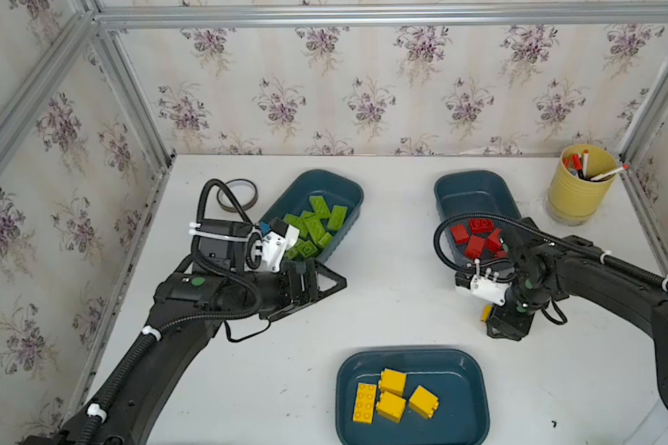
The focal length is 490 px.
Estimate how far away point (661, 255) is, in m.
1.09
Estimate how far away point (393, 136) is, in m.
1.24
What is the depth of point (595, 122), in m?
1.22
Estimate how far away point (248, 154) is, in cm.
125.4
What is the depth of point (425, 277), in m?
1.01
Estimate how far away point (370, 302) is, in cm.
98.4
